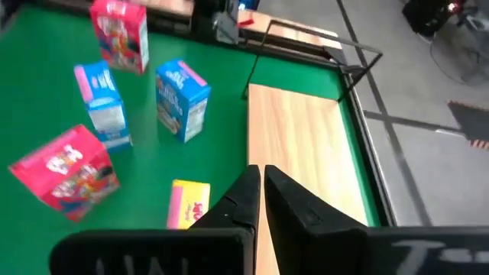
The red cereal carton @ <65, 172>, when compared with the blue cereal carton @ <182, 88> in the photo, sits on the left.
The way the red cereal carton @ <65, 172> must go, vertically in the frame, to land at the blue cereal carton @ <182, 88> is up.
